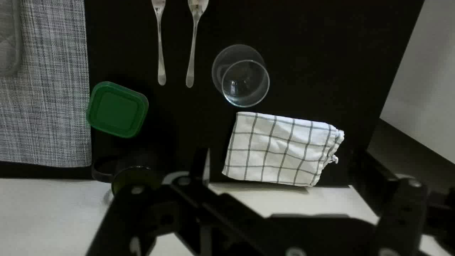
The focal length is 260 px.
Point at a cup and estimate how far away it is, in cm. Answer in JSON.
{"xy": [240, 78], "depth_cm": 46.1}
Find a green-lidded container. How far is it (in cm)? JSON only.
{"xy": [117, 108], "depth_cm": 44.3}
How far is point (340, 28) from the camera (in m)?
0.461
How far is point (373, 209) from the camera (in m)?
0.133
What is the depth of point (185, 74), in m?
0.466
